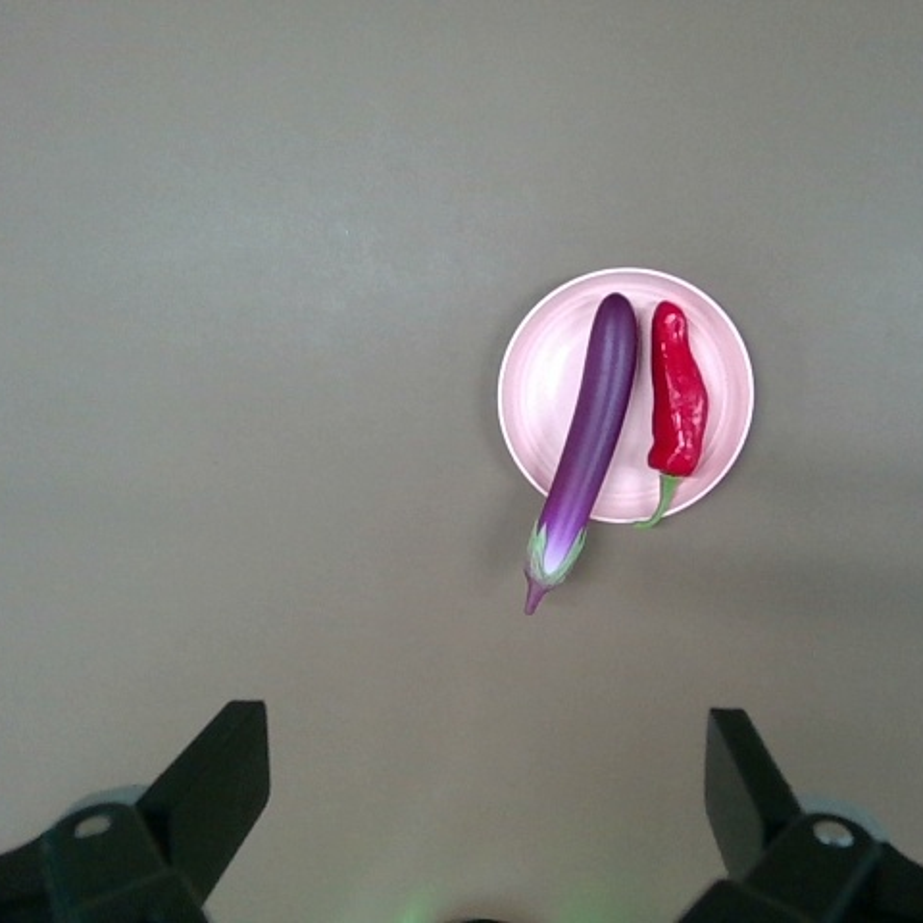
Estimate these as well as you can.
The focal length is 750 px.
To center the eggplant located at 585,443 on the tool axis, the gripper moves 4.7 cm to the right and 4.8 cm up.
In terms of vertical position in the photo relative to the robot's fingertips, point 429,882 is further down.
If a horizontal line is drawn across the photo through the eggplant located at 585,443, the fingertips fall below it.
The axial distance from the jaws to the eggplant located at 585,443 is 39.0 cm.
